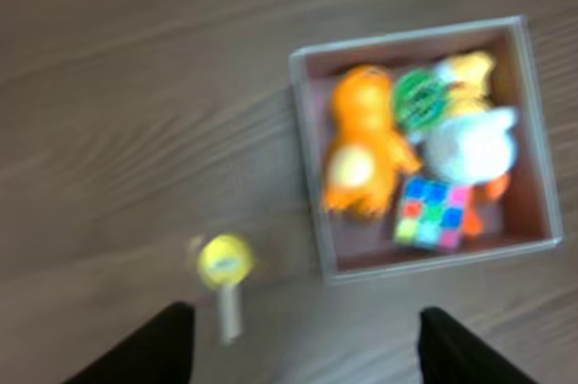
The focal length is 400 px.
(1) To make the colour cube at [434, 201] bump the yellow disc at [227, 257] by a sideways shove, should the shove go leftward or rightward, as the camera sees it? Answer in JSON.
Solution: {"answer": "leftward"}
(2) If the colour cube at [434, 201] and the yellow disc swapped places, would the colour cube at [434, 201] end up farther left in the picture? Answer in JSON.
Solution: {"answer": "yes"}
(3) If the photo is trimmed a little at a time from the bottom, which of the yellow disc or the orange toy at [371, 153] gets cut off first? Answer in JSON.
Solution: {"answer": "the yellow disc"}
